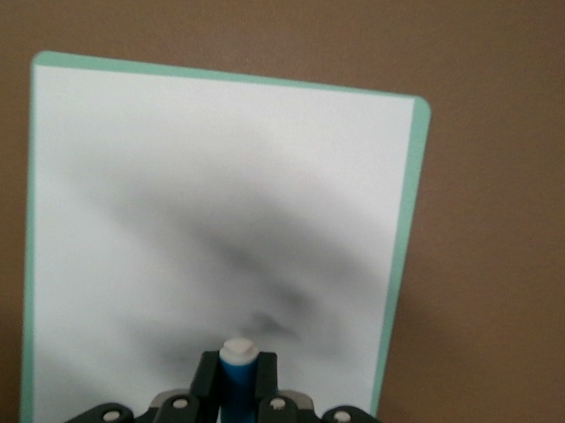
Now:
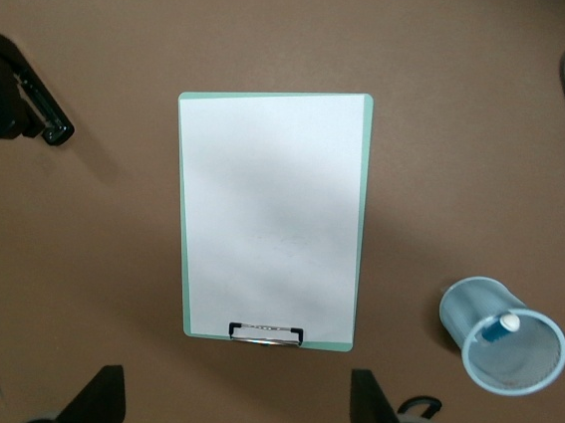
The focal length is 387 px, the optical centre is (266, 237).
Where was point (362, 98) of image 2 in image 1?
[410, 102]
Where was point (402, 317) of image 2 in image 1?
out of view
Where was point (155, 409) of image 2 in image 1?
out of view
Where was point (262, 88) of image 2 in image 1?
[211, 62]
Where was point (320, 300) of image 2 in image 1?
out of view
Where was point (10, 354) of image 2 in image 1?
out of view
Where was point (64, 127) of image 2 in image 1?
out of view
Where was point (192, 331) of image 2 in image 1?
out of view
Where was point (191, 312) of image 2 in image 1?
out of view
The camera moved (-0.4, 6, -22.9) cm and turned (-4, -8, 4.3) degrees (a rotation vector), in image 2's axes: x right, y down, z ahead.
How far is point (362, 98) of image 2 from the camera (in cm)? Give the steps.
Same point in image 1: (410, 102)
Lens distortion: small
With the camera's turn undone = (410, 102) rotated by (4, 8, -4.3) degrees = (468, 47)
Parallax in x = 468 - 362 = 106 px
Pixels from centre = 468 - 266 = 202 px
Depth = (focal length * move right - pixels from centre * move ahead) / parallax = (387 * (-0.4) - 202 * (-22.9)) / 106 = (-154.8 - (-4625.8)) / 106 = 4471 / 106 = 42.2 cm
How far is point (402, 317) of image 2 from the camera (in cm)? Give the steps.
Same point in image 1: out of view, so can't triangulate
Depth by eye ≈ 46.8 cm
